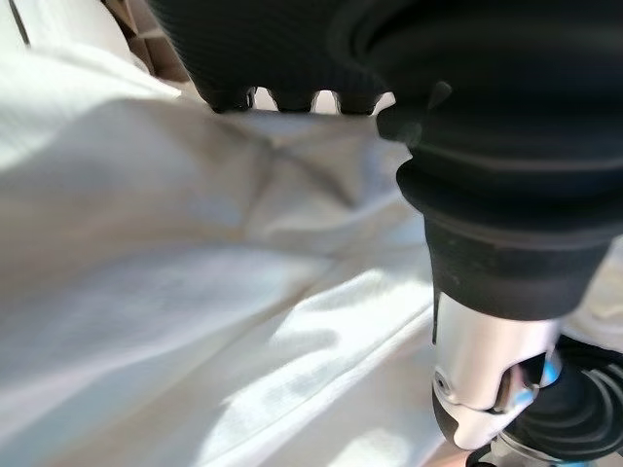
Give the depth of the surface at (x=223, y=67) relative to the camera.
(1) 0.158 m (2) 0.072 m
2
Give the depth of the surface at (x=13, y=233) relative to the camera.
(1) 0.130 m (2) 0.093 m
2
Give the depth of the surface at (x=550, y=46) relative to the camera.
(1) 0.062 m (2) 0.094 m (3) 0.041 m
3
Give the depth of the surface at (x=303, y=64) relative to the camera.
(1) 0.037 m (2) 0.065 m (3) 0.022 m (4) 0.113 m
2
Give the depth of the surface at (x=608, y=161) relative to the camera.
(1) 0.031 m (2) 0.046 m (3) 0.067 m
2
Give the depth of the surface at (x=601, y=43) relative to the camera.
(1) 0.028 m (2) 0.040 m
2
